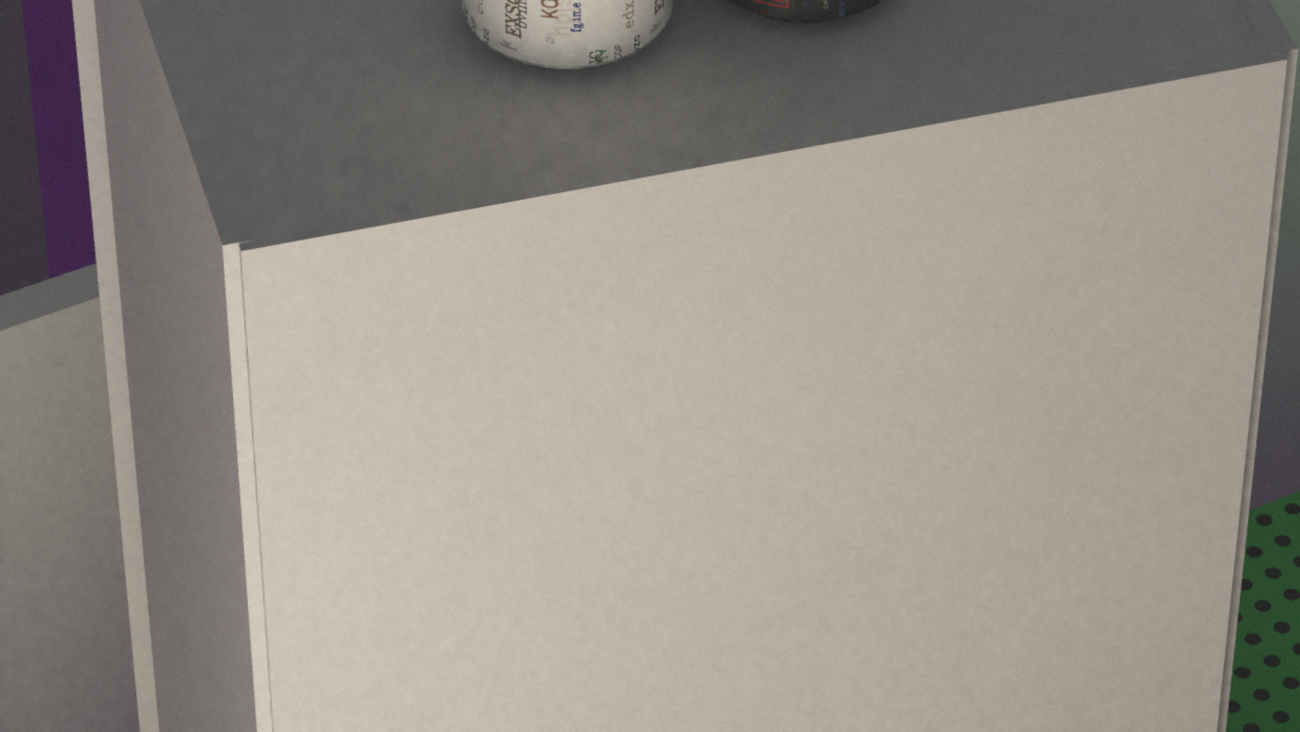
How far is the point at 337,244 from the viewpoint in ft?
5.24

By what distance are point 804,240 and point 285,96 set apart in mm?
166

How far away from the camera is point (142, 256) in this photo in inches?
70.78

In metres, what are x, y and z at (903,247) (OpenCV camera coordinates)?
(0.079, -0.037, 1.662)

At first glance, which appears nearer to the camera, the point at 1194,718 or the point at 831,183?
the point at 831,183

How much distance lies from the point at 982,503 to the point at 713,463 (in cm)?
10.1

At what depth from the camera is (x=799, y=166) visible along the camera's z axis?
1628 millimetres

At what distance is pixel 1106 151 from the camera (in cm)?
165.9

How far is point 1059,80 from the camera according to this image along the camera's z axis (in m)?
1.65

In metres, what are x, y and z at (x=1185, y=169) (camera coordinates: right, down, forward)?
(0.168, -0.062, 1.674)

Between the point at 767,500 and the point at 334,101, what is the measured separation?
20.0 cm

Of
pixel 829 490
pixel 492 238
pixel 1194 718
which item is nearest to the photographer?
pixel 492 238

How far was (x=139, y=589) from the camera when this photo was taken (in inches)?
78.53

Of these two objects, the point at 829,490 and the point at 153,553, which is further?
the point at 153,553

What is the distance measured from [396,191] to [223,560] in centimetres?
18.2

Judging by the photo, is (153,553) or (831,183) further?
(153,553)

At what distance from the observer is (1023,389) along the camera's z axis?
1719mm

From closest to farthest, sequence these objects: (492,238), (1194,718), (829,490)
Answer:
(492,238) → (829,490) → (1194,718)

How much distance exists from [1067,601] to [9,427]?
60.5cm

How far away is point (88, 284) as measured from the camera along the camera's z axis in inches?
87.39

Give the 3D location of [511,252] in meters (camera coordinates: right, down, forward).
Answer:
(-0.042, -0.034, 1.618)

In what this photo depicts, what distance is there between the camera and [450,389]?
64.92 inches

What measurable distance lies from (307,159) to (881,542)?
9.91 inches
